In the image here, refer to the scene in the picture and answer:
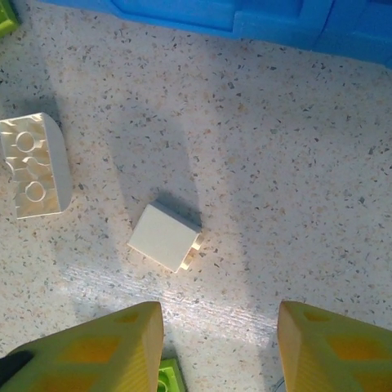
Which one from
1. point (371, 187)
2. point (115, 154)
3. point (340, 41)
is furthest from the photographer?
point (115, 154)

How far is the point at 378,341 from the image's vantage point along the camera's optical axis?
6.4 centimetres

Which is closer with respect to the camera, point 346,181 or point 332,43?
point 332,43

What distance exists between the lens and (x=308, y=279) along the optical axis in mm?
210

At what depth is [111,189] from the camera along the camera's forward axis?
0.23 metres

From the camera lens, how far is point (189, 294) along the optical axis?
8.85 inches

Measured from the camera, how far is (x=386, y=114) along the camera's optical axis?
0.19 m

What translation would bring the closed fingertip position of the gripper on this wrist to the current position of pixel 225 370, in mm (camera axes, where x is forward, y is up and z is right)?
(134, -90, 14)

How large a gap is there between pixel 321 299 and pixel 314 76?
0.478 ft

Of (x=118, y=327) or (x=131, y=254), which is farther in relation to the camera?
(x=131, y=254)

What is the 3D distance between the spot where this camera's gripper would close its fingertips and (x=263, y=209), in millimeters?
126

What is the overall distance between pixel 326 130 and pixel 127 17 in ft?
0.45

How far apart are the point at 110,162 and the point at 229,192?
0.09 m

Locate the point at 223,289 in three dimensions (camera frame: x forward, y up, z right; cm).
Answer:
(22.0, -6.5, 1.9)

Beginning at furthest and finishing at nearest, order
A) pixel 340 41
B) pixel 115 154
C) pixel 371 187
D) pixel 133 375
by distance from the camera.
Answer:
pixel 115 154
pixel 371 187
pixel 340 41
pixel 133 375

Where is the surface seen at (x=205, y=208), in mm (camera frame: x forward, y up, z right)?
(216, -9, 7)

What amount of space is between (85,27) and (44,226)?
0.460 ft

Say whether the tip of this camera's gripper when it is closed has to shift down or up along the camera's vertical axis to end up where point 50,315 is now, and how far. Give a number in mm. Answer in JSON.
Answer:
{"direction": "down", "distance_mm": 55}

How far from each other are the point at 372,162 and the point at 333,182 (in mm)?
27

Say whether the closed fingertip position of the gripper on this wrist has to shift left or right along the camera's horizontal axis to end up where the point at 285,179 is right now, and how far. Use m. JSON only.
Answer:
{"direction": "right", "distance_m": 0.051}

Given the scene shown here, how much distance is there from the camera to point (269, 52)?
0.651 feet

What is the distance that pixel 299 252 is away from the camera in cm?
20.9

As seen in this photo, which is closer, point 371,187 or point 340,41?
point 340,41

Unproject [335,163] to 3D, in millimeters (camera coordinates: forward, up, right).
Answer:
(199, 21, 89)

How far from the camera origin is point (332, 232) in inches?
8.02

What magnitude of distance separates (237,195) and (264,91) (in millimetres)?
69

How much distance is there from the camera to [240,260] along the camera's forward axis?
0.709 feet
